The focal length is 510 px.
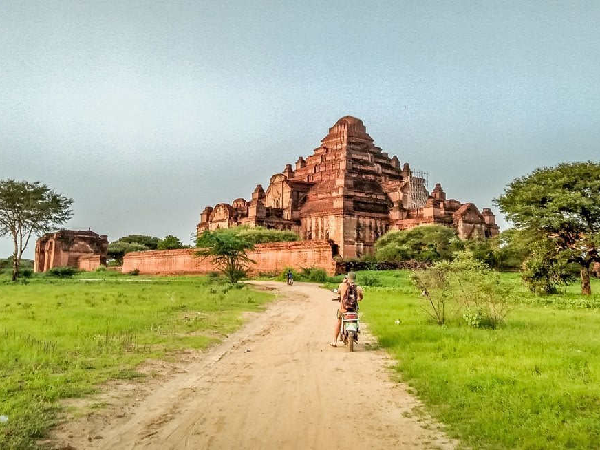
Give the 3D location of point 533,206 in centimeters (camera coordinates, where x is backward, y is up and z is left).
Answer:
(-1989, 70, -900)

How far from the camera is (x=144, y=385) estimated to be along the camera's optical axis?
6077 millimetres

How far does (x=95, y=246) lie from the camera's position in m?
55.3

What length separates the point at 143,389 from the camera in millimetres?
5918

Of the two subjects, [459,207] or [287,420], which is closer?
[287,420]

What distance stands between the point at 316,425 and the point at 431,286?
752 cm

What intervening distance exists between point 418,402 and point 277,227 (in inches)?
1677

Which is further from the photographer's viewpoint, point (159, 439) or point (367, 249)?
point (367, 249)

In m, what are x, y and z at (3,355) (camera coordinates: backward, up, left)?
(-7.01, -1.78, 4.05)

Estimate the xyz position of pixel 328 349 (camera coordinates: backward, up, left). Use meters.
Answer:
(-8.54, -2.06, -0.47)

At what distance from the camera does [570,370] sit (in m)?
6.14

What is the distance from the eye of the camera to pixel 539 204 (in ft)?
66.5

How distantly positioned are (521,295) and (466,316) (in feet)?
30.7

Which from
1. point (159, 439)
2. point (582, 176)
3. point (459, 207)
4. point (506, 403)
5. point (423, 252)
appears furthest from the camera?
point (459, 207)

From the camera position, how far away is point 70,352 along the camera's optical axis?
770cm

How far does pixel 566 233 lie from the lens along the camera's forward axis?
65.1ft

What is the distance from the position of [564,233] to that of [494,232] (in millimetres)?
28140

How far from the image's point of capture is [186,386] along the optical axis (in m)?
6.05

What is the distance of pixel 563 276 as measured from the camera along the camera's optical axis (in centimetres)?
1977

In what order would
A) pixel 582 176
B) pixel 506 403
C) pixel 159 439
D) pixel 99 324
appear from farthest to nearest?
pixel 582 176, pixel 99 324, pixel 506 403, pixel 159 439

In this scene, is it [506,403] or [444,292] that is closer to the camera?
[506,403]

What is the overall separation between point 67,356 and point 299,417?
4183mm

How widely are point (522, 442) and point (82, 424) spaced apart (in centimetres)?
376
